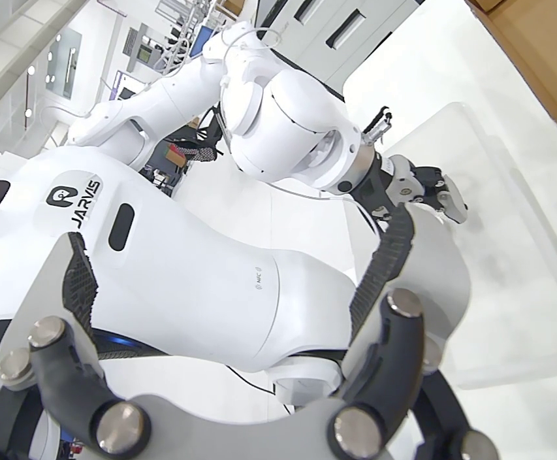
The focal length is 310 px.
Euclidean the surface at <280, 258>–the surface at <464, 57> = 45.5 cm
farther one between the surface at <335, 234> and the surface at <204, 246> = The surface at <335, 234>
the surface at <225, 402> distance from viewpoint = 191.1 cm
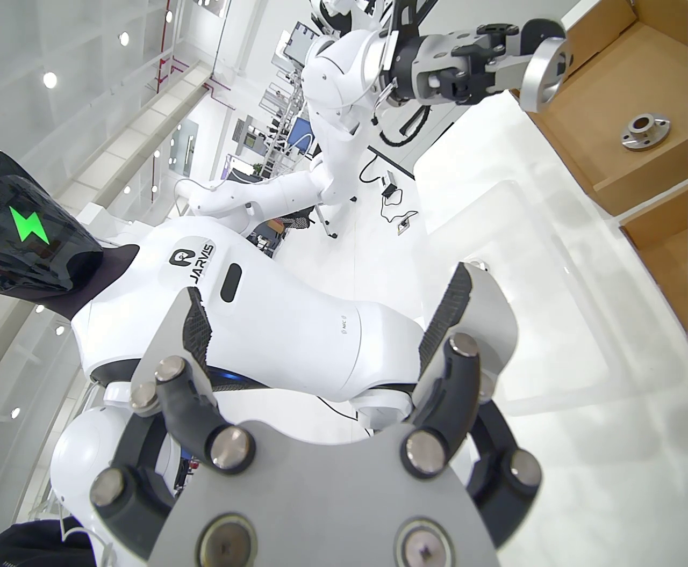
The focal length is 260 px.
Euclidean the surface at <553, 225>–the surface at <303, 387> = 49.8 cm
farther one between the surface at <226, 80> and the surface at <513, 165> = The surface at <226, 80>
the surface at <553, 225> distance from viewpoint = 37.2 cm
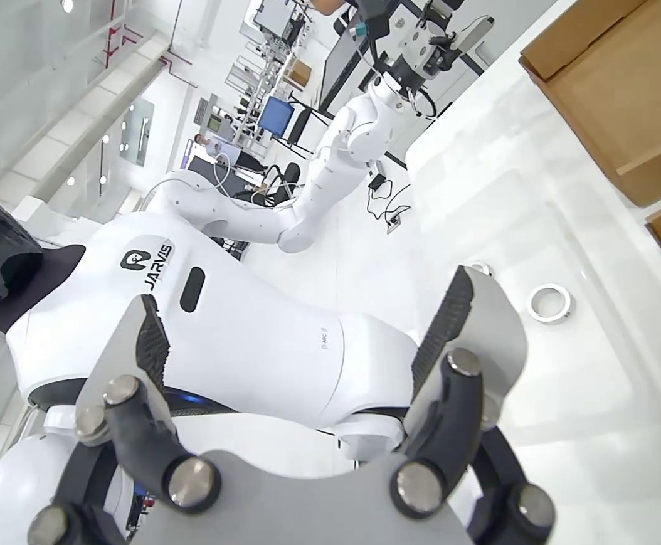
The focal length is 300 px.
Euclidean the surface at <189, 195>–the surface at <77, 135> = 557.8 cm
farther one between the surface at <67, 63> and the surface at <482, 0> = The surface at <67, 63>
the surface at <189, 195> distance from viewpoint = 52.9 cm
